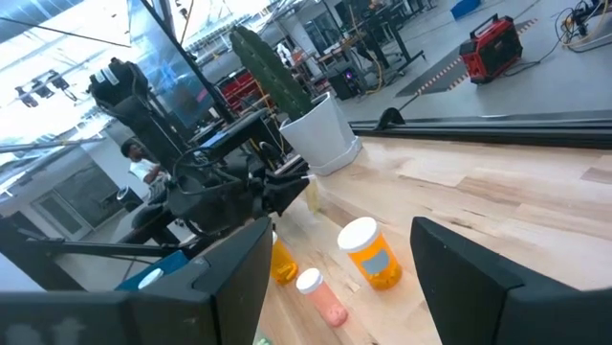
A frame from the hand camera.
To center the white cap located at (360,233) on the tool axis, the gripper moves 4.1 cm to the right and 11.2 cm down.
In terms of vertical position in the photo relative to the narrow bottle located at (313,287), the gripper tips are further up.
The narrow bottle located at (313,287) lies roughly 21.0 cm from the fingertips.
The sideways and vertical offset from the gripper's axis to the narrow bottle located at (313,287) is 0.7 cm to the left and 15.3 cm down.
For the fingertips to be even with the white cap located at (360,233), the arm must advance 17.7 cm.
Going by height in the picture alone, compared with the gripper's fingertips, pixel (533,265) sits lower.
